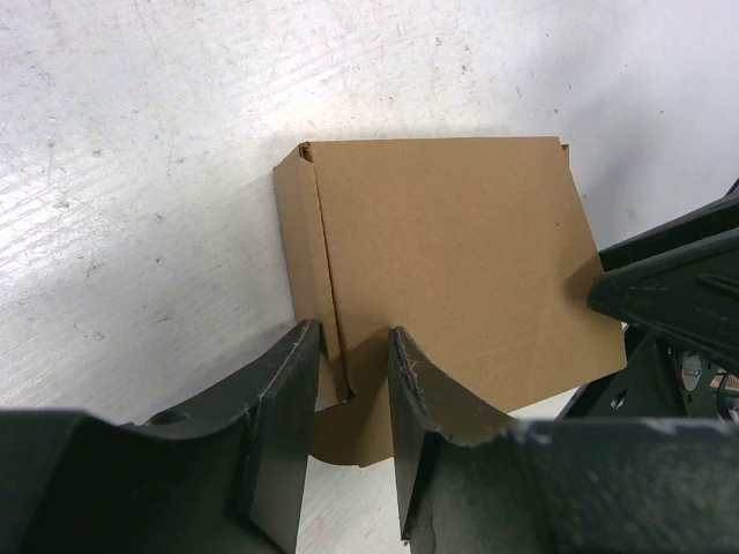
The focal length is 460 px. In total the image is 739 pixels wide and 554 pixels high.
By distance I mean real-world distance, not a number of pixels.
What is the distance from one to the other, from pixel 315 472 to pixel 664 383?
27.5 centimetres

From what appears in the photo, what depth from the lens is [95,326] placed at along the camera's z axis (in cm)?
13.3

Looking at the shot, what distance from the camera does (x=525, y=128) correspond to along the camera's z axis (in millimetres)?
237

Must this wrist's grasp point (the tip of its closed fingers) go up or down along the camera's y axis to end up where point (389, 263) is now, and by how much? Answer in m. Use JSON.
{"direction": "up", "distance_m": 0.023}

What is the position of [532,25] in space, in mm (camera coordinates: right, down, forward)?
(89, -137, 241)

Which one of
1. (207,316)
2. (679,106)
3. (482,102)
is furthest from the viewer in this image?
(679,106)

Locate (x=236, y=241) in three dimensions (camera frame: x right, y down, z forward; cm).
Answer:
(-4.5, -1.4, 15.5)

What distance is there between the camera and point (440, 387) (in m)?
0.09

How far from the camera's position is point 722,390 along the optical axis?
1.158 feet

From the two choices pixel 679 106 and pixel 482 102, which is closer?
pixel 482 102

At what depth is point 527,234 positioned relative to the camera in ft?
0.59

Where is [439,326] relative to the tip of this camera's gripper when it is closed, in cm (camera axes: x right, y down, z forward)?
(3.0, -0.2, 0.8)

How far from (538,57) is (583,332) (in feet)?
0.51

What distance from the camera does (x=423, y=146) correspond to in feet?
0.52

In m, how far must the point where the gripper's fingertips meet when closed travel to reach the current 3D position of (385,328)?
0.01

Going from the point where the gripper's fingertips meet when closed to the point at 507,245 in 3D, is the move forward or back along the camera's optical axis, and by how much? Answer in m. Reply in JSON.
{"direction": "forward", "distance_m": 0.024}

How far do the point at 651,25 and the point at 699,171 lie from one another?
11.8cm

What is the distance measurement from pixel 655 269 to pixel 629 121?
188 millimetres

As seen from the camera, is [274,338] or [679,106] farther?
[679,106]

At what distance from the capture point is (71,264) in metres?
0.13

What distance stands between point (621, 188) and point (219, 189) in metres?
0.26

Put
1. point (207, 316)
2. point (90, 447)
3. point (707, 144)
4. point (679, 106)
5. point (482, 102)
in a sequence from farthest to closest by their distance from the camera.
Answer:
point (707, 144), point (679, 106), point (482, 102), point (207, 316), point (90, 447)

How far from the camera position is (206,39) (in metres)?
0.15

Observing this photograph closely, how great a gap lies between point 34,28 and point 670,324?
0.22 m

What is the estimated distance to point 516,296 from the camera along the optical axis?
173 millimetres

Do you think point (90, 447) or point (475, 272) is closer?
point (90, 447)

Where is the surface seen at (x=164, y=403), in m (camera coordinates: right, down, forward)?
(-0.064, 0.038, 0.143)
